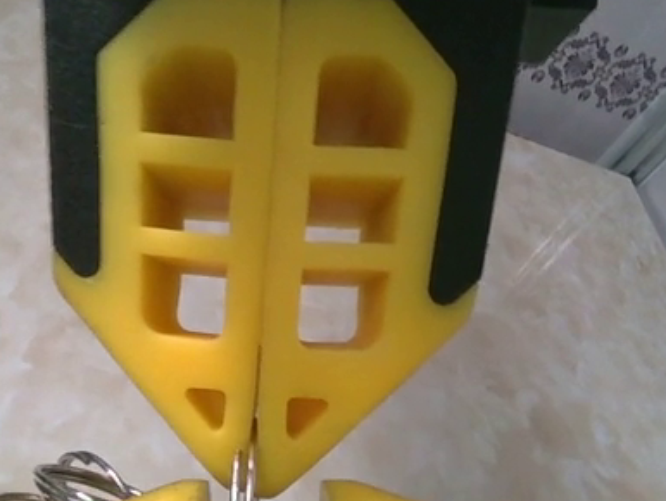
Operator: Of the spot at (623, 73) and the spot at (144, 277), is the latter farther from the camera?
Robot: No
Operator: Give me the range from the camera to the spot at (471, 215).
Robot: Roughly 3.1 inches
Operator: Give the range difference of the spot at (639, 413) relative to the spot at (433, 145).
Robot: Roughly 16.7 inches
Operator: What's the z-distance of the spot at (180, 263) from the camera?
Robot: Roughly 3.2 inches
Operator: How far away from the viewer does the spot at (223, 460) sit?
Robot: Roughly 3.3 inches
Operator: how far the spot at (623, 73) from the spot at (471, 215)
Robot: Roughly 29.4 inches
